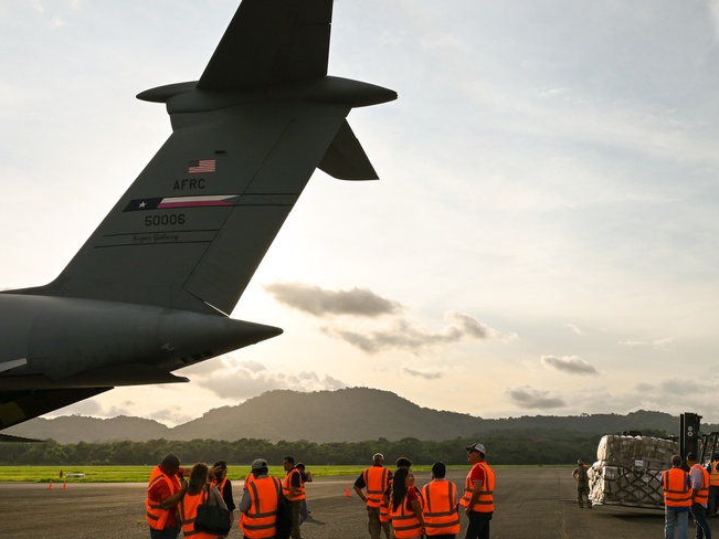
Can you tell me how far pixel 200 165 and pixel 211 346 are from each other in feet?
10.1

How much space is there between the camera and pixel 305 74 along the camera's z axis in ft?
35.5

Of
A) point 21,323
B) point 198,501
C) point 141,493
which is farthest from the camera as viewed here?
point 141,493

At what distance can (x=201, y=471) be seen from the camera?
751 centimetres

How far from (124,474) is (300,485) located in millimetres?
50077

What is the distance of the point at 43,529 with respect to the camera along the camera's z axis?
1499 centimetres

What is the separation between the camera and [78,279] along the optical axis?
11.8 meters

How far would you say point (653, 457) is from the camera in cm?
1767

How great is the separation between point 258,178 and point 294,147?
29.7 inches

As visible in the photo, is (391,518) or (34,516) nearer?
(391,518)

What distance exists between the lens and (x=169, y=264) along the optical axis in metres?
11.1

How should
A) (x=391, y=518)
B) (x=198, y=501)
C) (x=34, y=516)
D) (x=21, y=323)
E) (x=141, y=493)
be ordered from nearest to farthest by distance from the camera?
(x=198, y=501), (x=391, y=518), (x=21, y=323), (x=34, y=516), (x=141, y=493)

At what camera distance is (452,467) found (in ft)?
250

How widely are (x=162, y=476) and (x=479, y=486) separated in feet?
12.9

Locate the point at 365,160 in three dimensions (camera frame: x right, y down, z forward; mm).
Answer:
(103, -2033, 12878)

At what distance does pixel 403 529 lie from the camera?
8607 millimetres

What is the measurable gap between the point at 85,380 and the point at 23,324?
4.25 ft

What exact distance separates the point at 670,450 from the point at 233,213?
13.5 meters

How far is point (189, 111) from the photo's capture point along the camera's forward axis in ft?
38.8

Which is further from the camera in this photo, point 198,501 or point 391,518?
point 391,518

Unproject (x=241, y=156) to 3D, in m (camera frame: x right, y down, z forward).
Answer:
(-1.92, -1.84, 11.21)

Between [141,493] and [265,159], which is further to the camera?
[141,493]

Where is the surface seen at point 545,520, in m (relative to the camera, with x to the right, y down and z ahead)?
(4.60, 6.23, 16.83)
